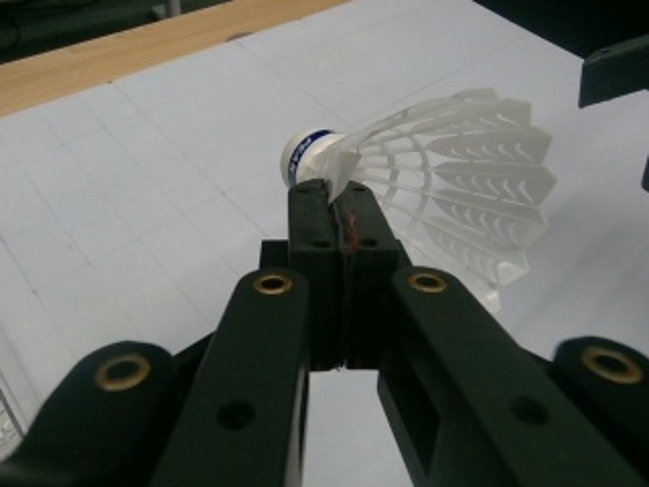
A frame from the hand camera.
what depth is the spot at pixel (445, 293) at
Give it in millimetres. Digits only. 77
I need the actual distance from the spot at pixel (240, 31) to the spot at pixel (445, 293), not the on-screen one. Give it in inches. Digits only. 17
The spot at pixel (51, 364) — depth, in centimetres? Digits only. 20
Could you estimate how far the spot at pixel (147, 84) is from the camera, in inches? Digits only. 13
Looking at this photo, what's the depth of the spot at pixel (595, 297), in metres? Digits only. 0.27
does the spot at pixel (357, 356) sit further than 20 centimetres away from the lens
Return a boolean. false
